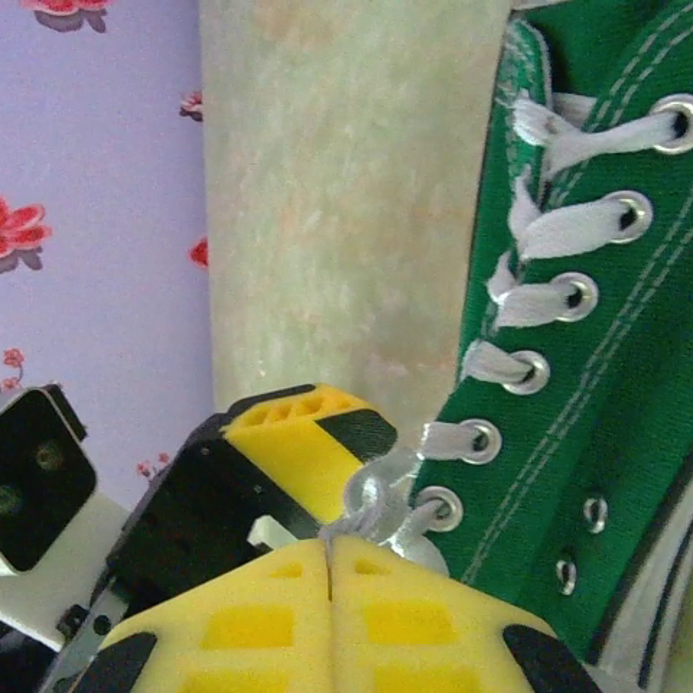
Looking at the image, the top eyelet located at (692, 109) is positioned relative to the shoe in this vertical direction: up.
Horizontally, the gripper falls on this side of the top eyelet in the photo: left
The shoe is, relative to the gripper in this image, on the right.
